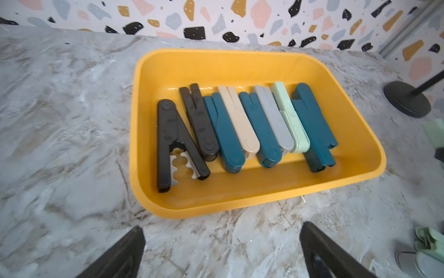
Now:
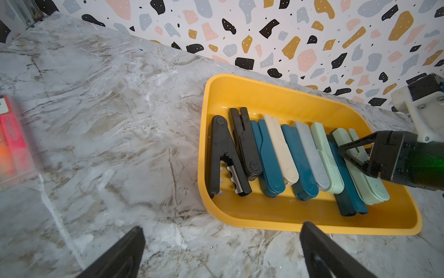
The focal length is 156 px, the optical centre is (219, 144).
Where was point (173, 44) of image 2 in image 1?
[107, 29]
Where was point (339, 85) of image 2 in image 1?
[302, 35]
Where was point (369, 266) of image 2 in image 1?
[342, 215]
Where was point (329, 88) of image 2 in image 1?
[293, 41]
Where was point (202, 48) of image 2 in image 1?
[141, 26]
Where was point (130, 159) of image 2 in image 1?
[70, 172]
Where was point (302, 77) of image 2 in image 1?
[262, 35]
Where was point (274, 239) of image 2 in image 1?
[242, 214]
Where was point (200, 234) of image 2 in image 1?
[160, 230]
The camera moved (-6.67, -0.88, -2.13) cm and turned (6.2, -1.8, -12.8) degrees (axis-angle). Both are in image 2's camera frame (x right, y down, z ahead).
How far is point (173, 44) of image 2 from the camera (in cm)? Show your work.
In image 1: (107, 29)
Lens distortion: small, but non-square pixels can throw off triangulation
Depth by eye: about 41.2 cm
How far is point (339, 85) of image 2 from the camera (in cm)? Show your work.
In image 1: (302, 35)
Lens distortion: small, but non-square pixels can throw off triangulation
Depth by eye: about 49.8 cm
